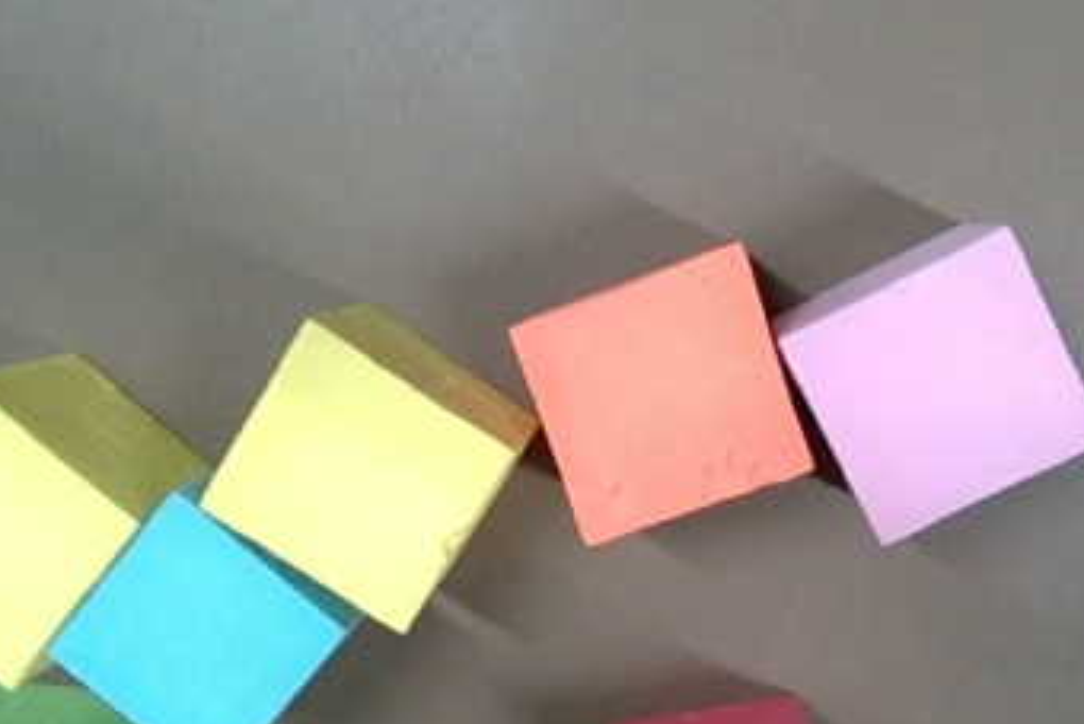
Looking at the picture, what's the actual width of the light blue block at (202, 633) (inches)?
Roughly 2.3 inches
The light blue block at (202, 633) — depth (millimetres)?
Roughly 330 millimetres
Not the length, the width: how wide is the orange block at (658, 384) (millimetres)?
Roughly 61 millimetres
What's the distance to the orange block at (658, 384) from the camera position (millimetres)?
Roughly 310 millimetres
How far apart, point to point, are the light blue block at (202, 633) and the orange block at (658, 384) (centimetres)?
Roughly 13.9 centimetres
